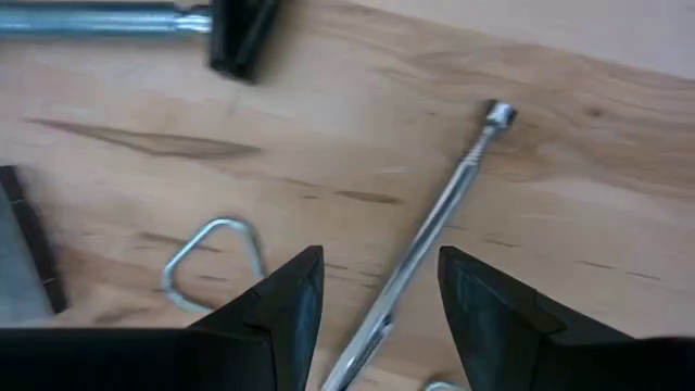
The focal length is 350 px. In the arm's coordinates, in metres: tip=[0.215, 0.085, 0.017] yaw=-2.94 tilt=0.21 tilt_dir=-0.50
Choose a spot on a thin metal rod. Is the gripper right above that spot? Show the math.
Thin metal rod: at (434, 235)
Going straight down, the gripper lands at: (388, 229)
Error right in the image ≈ 0.017 m
Error up in the image ≈ 0.000 m
Image right, in the arm's axes = (cos(yaw), sin(yaw)) = (cos(-2.94), sin(-2.94)) = (-0.980, -0.200)
Image up, in the arm's axes = (-sin(yaw), cos(yaw)) = (0.200, -0.980)
Move = error right × image right + error up × image up = 0.017 × (-0.980, -0.200) + 0.000 × (0.200, -0.980) = (-0.017, -0.003) m
New position = tip + move = (0.215, 0.085) + (-0.017, -0.003) = (0.198, 0.082) m
Distance to move = √((-0.017)² + (-0.003)²) = 0.017 m
Lined up (within 0.02 m)? 0.017 < 0.02, so yes
